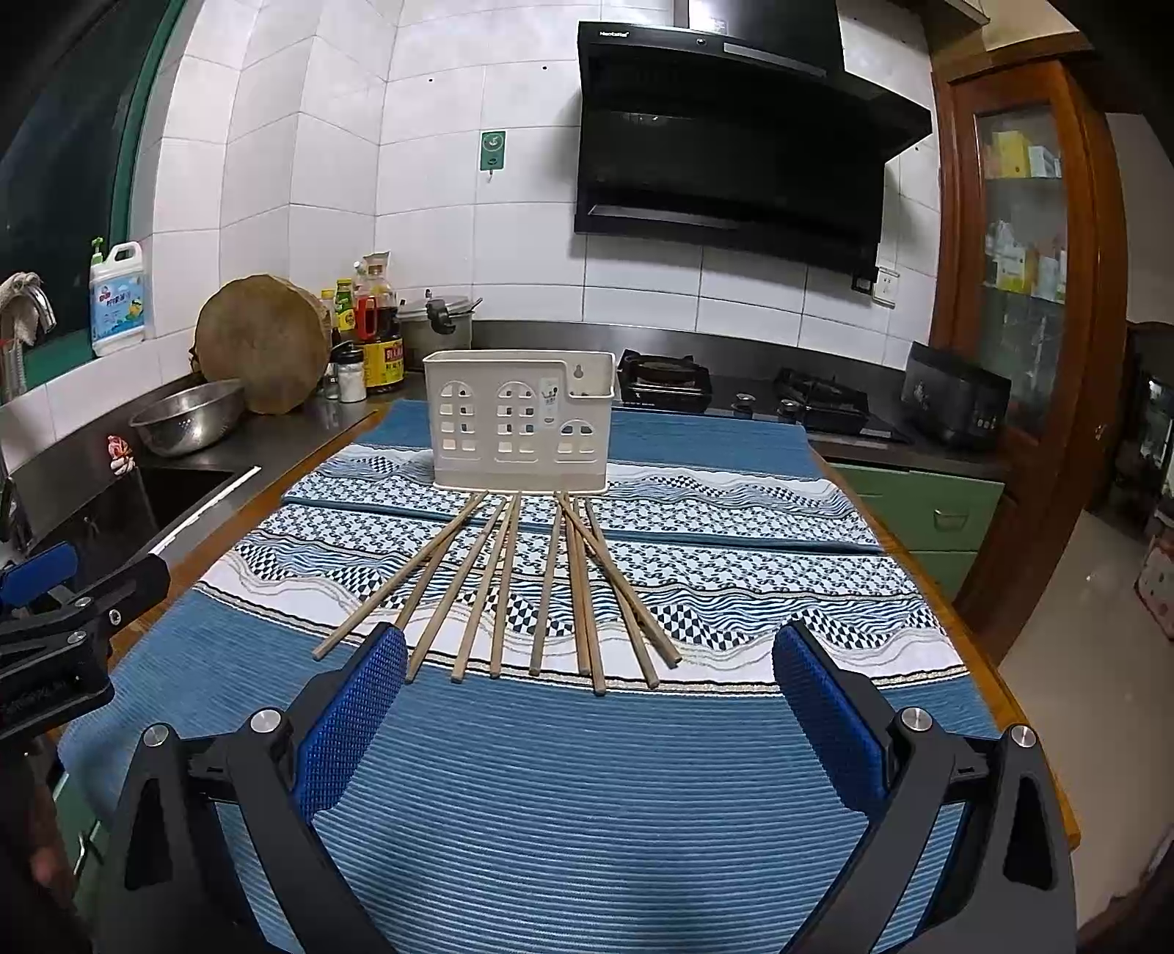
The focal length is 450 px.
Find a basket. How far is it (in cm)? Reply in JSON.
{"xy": [511, 419], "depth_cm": 44.4}
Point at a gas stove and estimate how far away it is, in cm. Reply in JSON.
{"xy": [654, 382], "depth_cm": 100.5}
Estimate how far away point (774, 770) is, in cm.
20.8
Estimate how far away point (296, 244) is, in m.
0.769
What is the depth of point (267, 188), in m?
0.665
